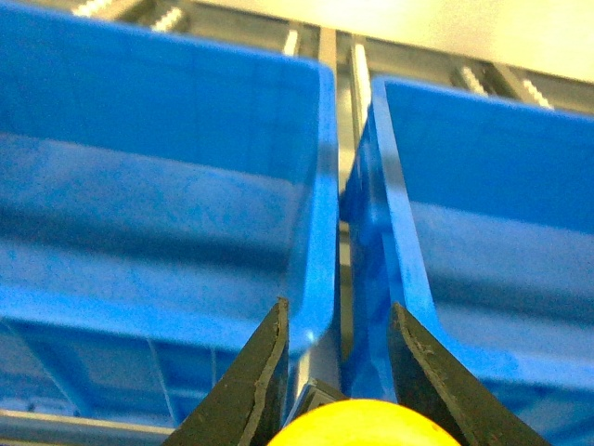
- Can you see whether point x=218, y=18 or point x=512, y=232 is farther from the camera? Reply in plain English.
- Point x=218, y=18 is further.
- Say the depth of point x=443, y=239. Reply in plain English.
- Roughly 47.8 cm from the viewpoint.
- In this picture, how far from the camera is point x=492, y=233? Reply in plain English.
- Roughly 50.1 cm.
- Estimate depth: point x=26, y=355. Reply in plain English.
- That's 19.9 cm.
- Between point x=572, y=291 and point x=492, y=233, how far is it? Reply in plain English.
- It's about 11.3 cm.
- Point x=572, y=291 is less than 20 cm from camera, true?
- Nope
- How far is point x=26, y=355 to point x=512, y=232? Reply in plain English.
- Looks like 53.6 cm.
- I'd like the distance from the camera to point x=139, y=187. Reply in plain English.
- 44.3 cm.
